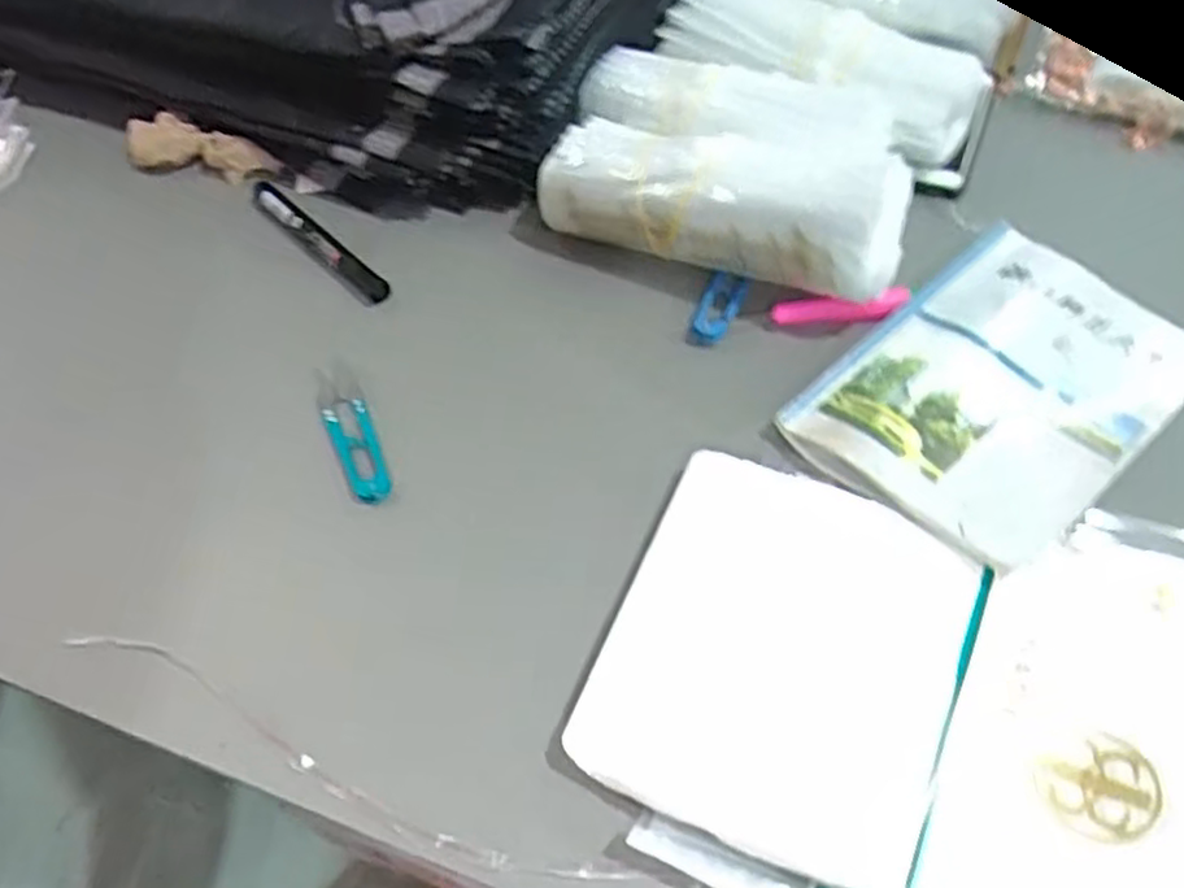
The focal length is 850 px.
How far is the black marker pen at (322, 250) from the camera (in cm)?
56.4
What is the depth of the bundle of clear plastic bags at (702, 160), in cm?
52.7
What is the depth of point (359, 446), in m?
0.477
